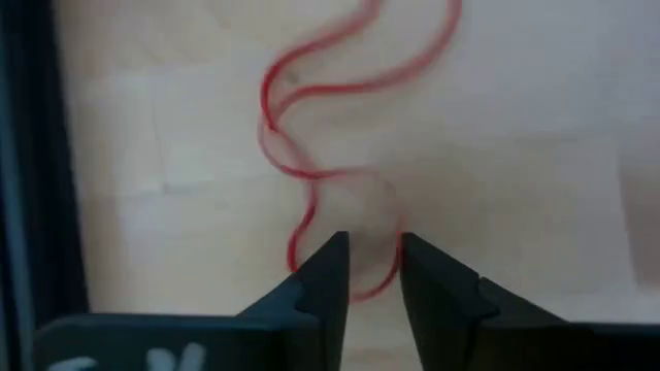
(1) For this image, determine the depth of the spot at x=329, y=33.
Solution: The camera sees the spot at x=329, y=33 at a depth of 107 mm.
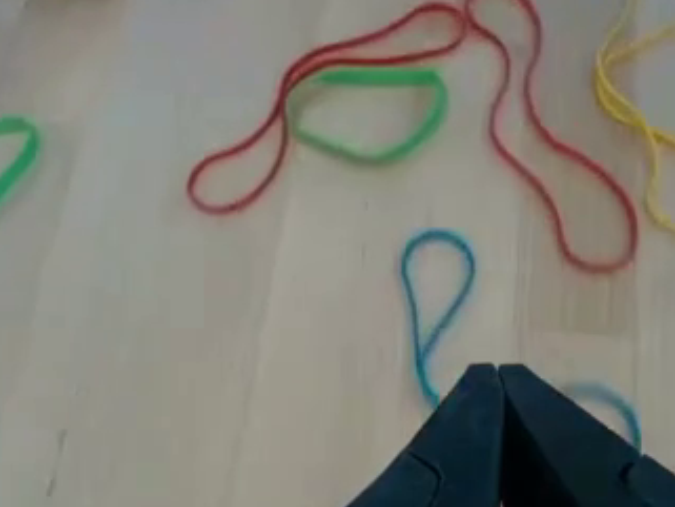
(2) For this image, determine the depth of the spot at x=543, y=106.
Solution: The camera sees the spot at x=543, y=106 at a depth of 286 mm.
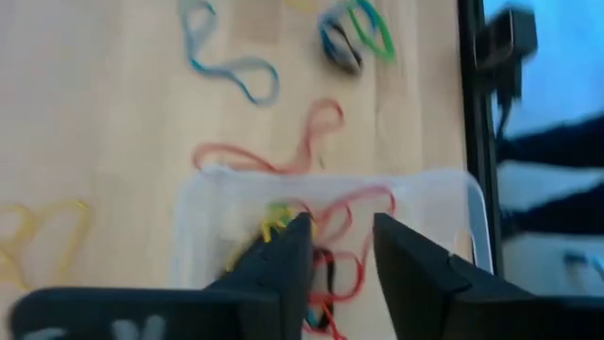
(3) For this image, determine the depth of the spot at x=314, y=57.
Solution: The camera sees the spot at x=314, y=57 at a depth of 293 mm.
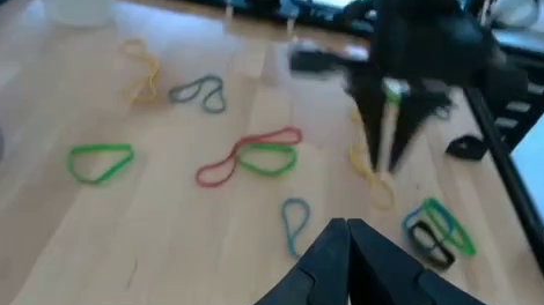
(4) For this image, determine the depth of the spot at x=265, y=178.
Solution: The camera sees the spot at x=265, y=178 at a depth of 404 mm.
